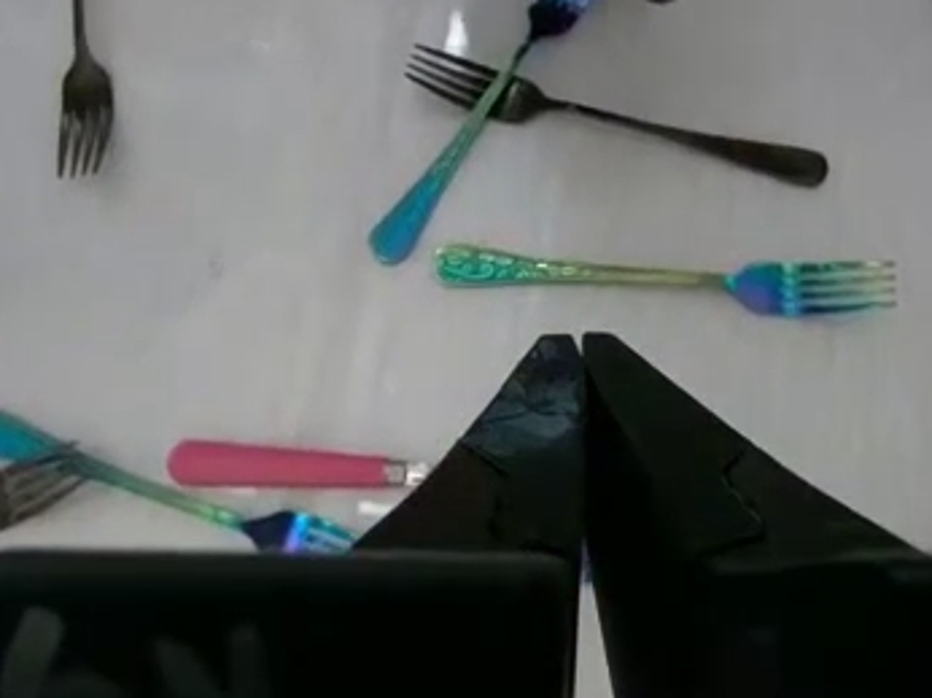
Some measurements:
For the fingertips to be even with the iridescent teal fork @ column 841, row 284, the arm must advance 10.9 inches.
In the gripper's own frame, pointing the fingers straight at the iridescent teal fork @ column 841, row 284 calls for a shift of 6.0 inches to the right and 4.1 inches down.
